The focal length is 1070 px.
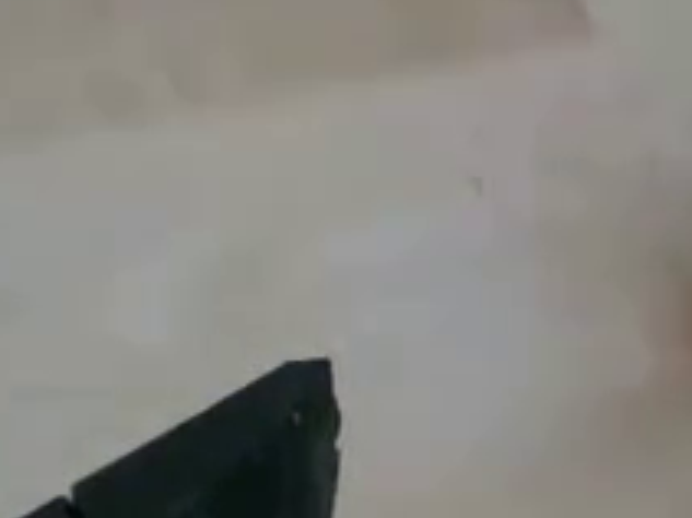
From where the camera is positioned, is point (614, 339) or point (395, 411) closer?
point (395, 411)

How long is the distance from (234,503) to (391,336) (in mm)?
150

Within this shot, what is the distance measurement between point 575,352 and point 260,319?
76 mm

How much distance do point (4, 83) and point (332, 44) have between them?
0.074 m

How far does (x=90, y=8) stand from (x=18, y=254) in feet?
0.192

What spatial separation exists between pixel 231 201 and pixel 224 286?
19 mm

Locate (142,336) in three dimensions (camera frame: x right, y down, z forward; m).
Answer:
(-0.037, 0.014, 0.212)

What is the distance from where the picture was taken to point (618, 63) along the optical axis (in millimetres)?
292

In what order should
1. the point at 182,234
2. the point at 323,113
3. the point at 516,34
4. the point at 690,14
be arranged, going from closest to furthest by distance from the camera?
1. the point at 182,234
2. the point at 323,113
3. the point at 516,34
4. the point at 690,14

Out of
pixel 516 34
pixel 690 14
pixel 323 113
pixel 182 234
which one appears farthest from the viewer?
pixel 690 14

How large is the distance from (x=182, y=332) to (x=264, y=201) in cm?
3.5

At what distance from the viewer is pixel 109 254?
0.216 m

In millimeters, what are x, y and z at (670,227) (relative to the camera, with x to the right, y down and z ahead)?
(87, -8, 275)

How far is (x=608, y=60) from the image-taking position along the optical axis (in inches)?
11.49

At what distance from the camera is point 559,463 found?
23.5 cm

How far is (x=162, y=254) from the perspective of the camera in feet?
0.722

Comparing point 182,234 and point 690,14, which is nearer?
point 182,234

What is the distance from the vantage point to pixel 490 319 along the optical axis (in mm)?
243

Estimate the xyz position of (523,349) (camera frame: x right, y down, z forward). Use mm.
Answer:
(41, 21, 243)

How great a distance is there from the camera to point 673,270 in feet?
0.886

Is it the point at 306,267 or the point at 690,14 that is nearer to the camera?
the point at 306,267

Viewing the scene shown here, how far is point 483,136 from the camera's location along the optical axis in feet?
0.865

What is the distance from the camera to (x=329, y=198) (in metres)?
0.240
